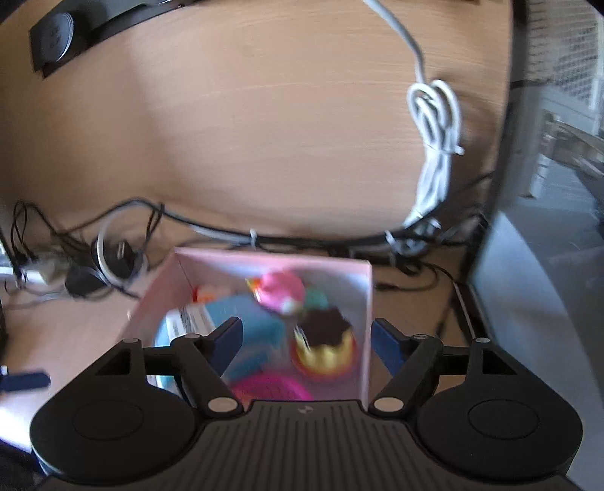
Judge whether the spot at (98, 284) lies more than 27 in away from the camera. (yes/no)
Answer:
no
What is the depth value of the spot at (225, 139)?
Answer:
About 24.7 cm.
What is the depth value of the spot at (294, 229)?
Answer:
Maybe 31.4 cm.
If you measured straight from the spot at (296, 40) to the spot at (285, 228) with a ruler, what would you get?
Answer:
Around 19.7 cm.
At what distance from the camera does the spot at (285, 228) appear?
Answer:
Roughly 31.4 cm from the viewpoint.
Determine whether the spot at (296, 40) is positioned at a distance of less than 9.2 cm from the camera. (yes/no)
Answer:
no
